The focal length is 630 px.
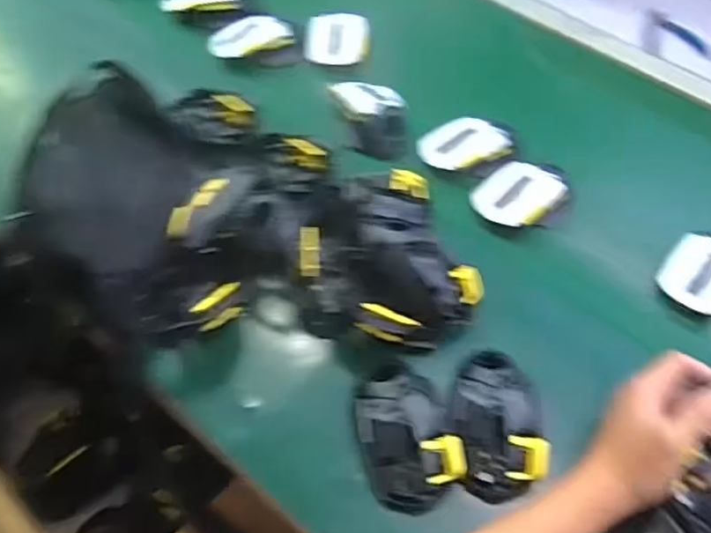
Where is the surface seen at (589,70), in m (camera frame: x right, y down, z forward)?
(0.387, -0.324, 1.013)

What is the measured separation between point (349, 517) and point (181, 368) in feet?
0.592

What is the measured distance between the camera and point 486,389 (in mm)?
481

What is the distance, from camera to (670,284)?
1.887 ft

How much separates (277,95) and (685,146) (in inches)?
24.32

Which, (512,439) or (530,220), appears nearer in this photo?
(512,439)

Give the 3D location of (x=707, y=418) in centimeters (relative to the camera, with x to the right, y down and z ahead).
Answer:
(24.2, 10.4, 42.0)

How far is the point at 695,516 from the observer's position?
0.407m

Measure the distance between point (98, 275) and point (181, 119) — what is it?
0.697 ft

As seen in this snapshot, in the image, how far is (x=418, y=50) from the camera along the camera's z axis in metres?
1.167

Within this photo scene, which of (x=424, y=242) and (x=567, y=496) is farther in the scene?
(x=424, y=242)

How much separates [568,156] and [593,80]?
0.449ft

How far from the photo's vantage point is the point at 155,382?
0.505m

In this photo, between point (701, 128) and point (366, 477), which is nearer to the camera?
point (366, 477)

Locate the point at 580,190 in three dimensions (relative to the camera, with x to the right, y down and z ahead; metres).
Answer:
(0.400, -0.135, 1.098)

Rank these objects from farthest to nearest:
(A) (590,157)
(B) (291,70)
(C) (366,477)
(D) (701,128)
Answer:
(A) (590,157) → (D) (701,128) → (B) (291,70) → (C) (366,477)

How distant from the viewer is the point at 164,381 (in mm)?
510

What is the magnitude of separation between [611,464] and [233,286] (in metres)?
0.322

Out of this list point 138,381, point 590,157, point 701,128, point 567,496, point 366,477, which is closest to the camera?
point 567,496

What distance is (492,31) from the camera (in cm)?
108.5

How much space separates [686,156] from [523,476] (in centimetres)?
68.7

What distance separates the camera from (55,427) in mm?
760

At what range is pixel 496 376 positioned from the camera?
490mm
